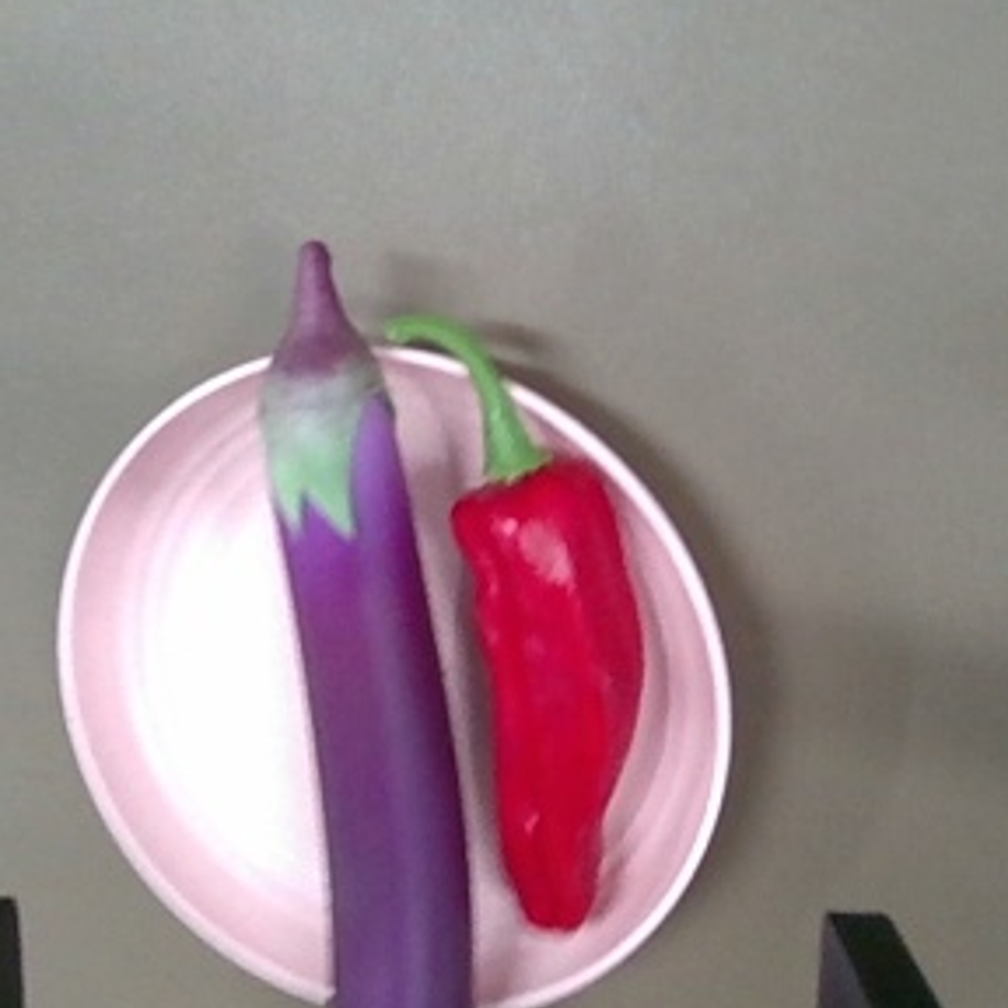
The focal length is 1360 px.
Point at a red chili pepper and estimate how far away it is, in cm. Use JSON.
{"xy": [540, 533], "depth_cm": 33.4}
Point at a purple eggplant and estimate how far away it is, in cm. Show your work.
Pixel: (393, 810)
Endpoints: (312, 717), (441, 702)
Span in pixels = sqrt((441 - 312)^2 + (717 - 702)^2) = 130 px
True span: about 3.3 cm
Depth = focal length * true span / span in pixels = 1360 * 3.3 / 130 = 34.5 cm
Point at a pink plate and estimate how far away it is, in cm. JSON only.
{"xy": [183, 687], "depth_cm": 41.0}
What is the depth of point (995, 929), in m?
0.37
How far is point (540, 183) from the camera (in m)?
0.36
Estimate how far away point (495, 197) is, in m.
0.36
